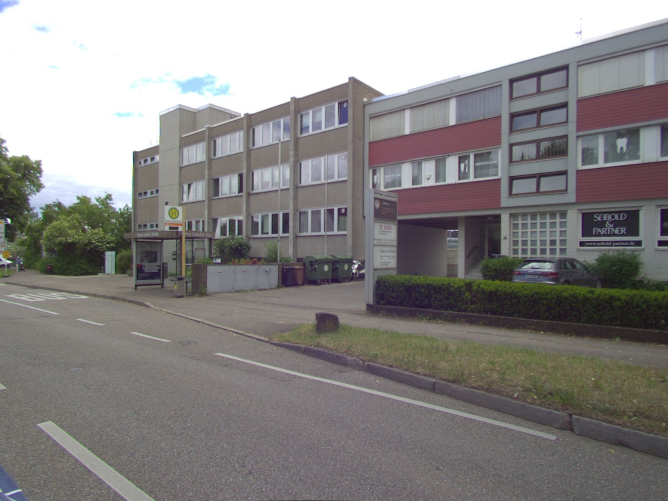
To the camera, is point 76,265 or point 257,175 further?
point 76,265

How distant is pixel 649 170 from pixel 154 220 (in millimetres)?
37441

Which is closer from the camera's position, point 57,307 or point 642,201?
point 57,307

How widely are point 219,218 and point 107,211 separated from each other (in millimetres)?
16917

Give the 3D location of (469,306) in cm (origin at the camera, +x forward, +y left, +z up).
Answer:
(957, -303, -121)

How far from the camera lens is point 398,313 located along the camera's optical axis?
32.7ft

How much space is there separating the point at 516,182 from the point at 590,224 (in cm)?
400

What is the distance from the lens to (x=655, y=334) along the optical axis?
292 inches

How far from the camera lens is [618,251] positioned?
17.0 metres

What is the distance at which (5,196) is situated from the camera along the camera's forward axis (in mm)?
44693

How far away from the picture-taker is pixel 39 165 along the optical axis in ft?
159

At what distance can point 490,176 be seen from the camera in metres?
21.0

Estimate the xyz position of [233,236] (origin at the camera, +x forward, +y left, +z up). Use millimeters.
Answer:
(28648, 7005, 929)

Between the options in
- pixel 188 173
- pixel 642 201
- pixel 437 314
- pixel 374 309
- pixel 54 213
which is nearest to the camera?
pixel 437 314

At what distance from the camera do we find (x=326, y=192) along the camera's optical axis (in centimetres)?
2634

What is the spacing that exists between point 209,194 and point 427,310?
90.7 feet

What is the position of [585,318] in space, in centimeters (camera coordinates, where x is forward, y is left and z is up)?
(804, -466, -123)

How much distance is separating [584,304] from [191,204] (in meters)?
32.7

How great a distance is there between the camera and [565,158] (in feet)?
62.8

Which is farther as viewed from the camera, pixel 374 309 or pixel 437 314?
pixel 374 309

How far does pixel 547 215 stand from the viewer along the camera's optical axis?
19795mm

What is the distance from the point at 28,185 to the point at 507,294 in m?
56.1

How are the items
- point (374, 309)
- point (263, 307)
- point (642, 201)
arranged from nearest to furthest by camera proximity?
point (374, 309), point (263, 307), point (642, 201)
